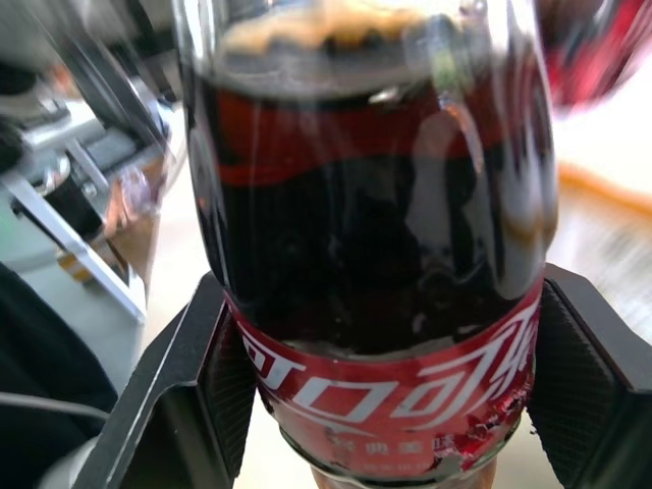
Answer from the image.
| sensor-to-point (223, 462) distance (cm) | 6.3 |
| depth reading for point (615, 314) (cm) | 6.4 |
| Euclidean distance point (597, 424) to point (553, 336) (cm) | 1.4 |
| point (597, 424) depth estimate (cm) | 5.8 |
| distance from camera to point (513, 418) (cm) | 6.6 |
| sensor-to-point (302, 428) distance (cm) | 6.5 |
| point (195, 363) observed depth (cm) | 5.9 |
